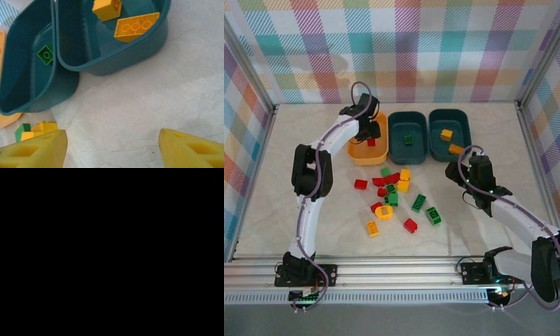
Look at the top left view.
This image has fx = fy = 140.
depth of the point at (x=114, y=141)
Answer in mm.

194 millimetres from the camera.

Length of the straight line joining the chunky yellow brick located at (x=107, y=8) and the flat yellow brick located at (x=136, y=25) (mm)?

Just about 70 millimetres.

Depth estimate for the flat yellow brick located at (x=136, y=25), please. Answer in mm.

Around 200 millimetres.

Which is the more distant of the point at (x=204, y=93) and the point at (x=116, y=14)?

The point at (x=116, y=14) is farther.

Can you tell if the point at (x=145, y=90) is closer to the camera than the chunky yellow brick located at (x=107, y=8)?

yes

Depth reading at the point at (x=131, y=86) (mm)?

Around 203 millimetres.

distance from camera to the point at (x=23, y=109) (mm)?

Looks like 223 millimetres.

